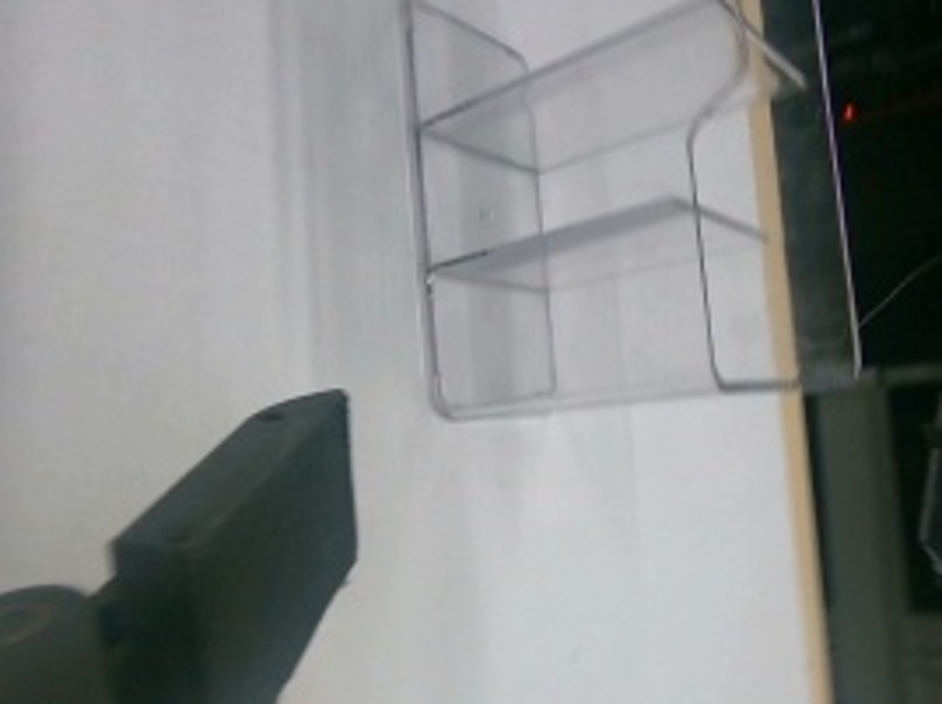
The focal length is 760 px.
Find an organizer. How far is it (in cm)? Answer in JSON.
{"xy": [600, 250], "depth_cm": 18.0}
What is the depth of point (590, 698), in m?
0.255
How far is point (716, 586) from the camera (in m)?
0.338
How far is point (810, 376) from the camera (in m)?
0.204
